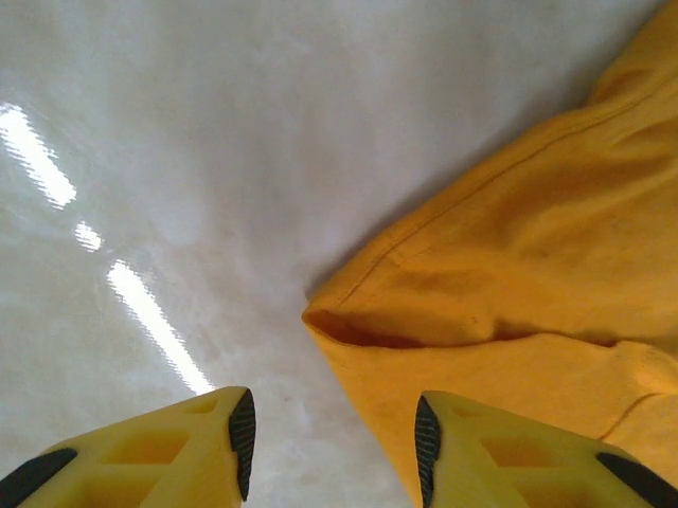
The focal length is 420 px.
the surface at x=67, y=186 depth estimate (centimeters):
10.8
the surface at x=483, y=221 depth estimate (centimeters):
12.9
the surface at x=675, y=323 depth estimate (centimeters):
18.2
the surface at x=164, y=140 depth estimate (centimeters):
10.8
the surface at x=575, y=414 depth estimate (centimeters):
19.3
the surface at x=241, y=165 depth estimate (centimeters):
11.5
